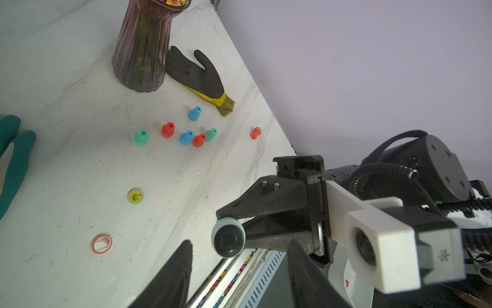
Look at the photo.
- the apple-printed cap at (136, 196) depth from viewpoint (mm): 336
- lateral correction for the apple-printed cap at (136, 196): left
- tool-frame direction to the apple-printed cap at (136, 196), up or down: down
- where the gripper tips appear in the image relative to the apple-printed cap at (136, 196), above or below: below
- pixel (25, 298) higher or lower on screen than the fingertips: lower
